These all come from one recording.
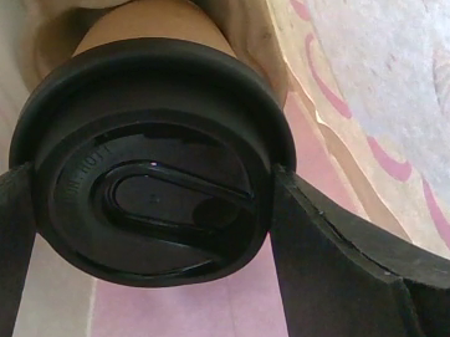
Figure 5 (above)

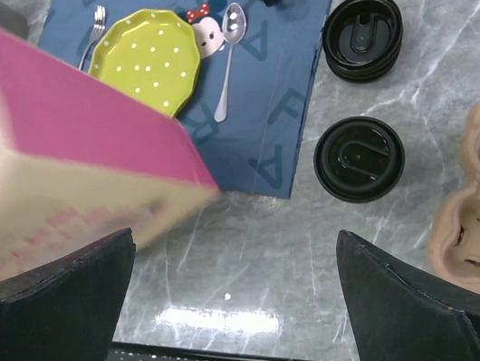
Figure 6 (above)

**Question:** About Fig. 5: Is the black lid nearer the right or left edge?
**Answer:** left

